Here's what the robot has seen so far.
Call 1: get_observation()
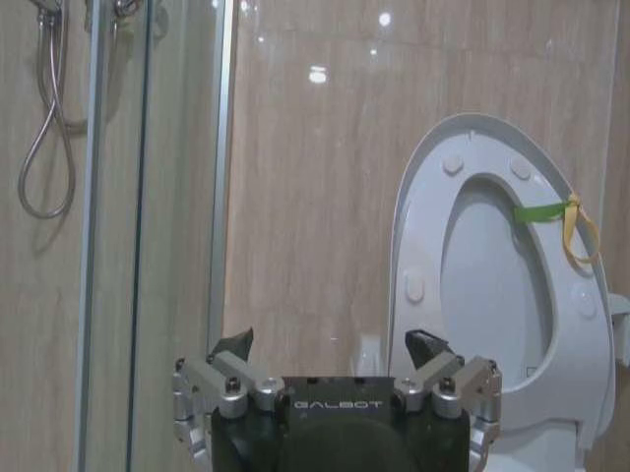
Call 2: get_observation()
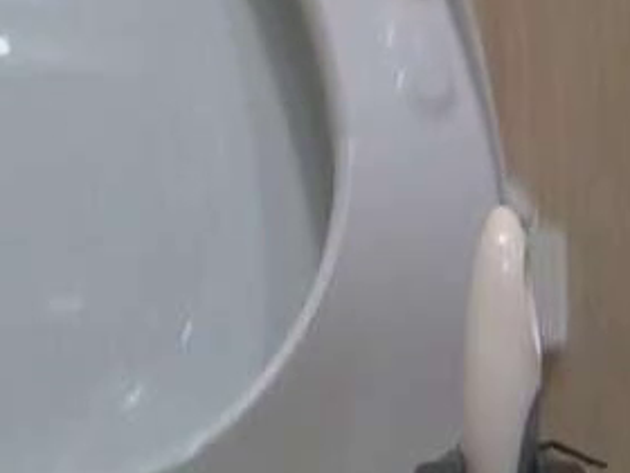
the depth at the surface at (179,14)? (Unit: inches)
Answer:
15.0
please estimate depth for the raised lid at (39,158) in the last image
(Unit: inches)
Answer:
13.3
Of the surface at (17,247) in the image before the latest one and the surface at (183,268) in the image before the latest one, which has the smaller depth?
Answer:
surface at (183,268) in the image before the latest one
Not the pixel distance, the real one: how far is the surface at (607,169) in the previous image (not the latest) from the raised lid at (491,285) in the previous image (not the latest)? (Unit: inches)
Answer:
23.2
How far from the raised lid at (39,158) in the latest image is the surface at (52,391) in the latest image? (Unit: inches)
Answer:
3.0
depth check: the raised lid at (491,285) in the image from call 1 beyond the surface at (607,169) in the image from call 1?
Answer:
No
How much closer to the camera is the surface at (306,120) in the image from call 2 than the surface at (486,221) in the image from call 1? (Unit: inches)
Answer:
11.1
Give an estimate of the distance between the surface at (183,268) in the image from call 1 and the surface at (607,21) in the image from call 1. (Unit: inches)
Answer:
48.7
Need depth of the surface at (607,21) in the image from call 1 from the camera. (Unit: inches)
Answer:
35.1
